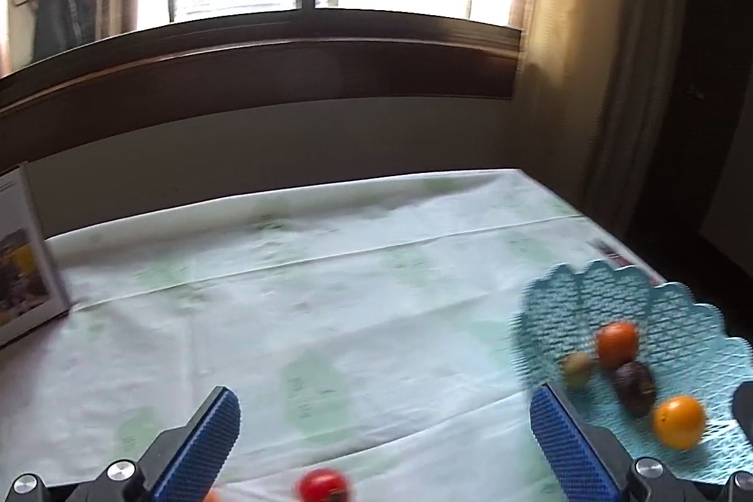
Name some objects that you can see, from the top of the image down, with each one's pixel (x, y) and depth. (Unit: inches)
- orange tomato: [616, 343]; 9.6 in
- dark brown fruit: [633, 382]; 8.6 in
- orange tomato: [679, 422]; 7.3 in

